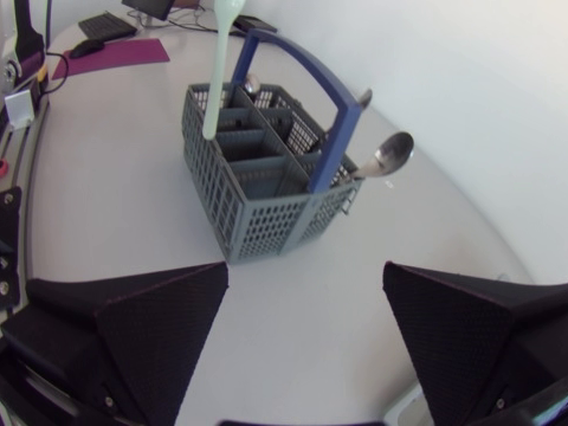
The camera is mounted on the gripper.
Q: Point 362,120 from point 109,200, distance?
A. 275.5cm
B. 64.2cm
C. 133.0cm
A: B. 64.2cm
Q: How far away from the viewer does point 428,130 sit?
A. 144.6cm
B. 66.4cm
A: B. 66.4cm
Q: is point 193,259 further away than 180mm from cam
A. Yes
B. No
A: A. Yes
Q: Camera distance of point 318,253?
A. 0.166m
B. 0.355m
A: B. 0.355m
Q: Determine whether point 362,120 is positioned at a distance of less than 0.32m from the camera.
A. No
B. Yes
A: A. No
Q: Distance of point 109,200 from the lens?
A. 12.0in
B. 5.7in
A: A. 12.0in
